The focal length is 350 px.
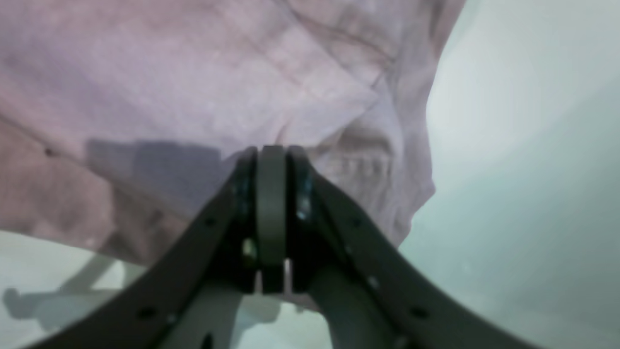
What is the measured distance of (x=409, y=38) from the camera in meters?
0.170

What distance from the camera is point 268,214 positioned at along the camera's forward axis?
89mm

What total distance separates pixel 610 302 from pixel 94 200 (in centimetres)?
38.9

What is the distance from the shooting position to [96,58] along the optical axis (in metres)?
0.134

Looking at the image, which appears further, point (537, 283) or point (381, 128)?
point (537, 283)

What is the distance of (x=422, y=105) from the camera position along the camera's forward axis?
18.4 cm

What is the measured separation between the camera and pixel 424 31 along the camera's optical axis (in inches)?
6.81

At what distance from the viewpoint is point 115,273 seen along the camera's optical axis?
0.546ft

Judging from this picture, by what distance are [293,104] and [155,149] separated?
63mm

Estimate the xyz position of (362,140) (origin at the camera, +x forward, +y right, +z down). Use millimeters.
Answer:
(163, 25, -16)

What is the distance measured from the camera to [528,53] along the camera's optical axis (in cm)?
19.7

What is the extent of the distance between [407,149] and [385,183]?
25mm

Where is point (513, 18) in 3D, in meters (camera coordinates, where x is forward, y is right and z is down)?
(0.189, 0.108, -0.083)

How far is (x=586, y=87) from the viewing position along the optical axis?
0.215 meters

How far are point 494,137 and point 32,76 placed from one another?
227 mm

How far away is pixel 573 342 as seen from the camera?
29.0cm

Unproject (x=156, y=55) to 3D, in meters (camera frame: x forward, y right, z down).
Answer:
(0.140, -0.062, -0.047)

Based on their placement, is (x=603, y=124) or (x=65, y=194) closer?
(x=65, y=194)

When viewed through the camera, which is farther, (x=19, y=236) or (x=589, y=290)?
(x=589, y=290)

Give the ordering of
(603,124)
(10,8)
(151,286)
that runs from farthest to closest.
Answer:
(603,124) → (10,8) → (151,286)

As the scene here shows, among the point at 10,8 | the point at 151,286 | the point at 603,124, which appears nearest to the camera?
the point at 151,286

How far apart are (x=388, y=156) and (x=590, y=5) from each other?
5.96 inches

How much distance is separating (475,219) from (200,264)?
19.9 cm
